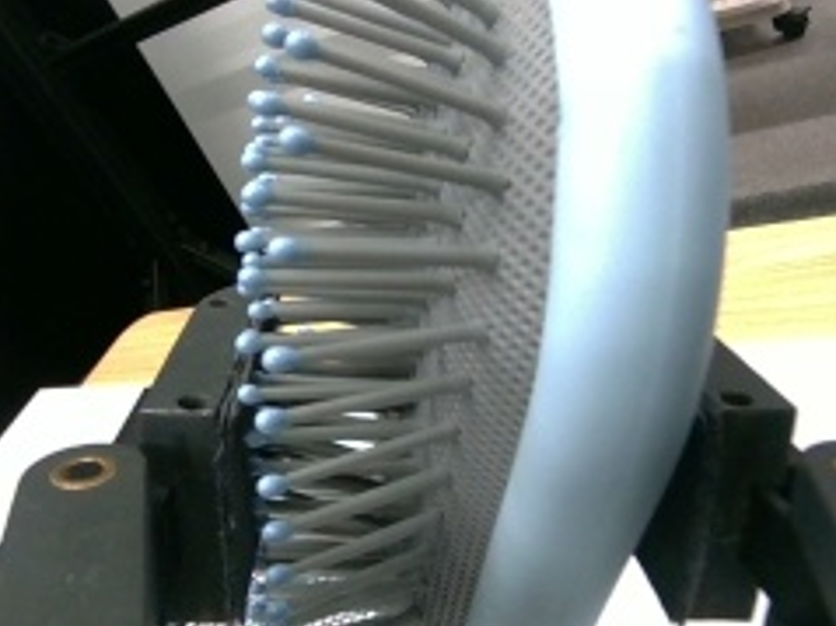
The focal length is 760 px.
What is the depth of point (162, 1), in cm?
116.1
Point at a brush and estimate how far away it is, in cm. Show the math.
Location: (484, 197)
Edge pixels: (246, 293), (715, 293)
Size in pixels = 715 − 246 = 469 px
Real size ≈ 4.8 cm
Depth = focal length × real size ÷ size in pixels = 760 × 4.8 ÷ 469 = 7.8 cm
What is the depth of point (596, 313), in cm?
6.5
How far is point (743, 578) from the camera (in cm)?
8.2
